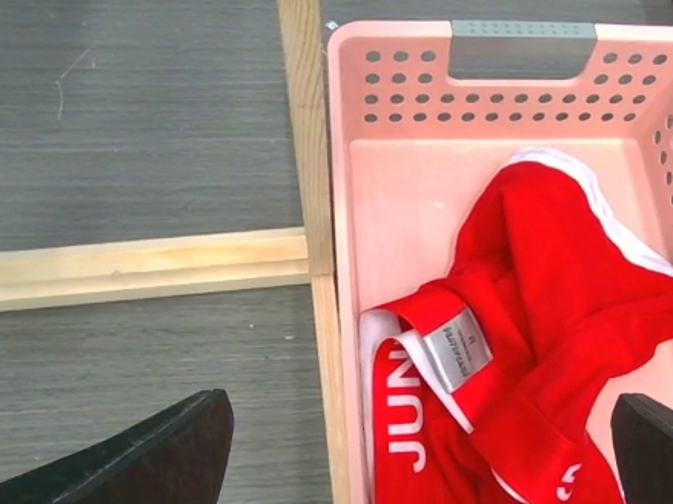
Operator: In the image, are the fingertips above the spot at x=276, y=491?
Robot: yes
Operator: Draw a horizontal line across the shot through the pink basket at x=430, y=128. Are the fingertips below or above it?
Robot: below
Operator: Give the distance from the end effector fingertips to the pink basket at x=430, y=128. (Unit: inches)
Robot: about 11.5 in
